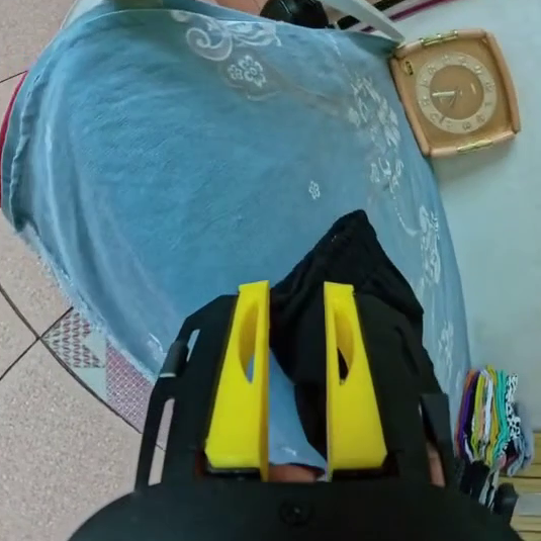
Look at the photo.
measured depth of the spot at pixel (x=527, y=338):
137 centimeters
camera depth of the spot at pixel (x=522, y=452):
135 centimeters
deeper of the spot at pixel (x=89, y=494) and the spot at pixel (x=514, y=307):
the spot at pixel (x=514, y=307)
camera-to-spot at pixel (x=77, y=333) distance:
85 centimeters
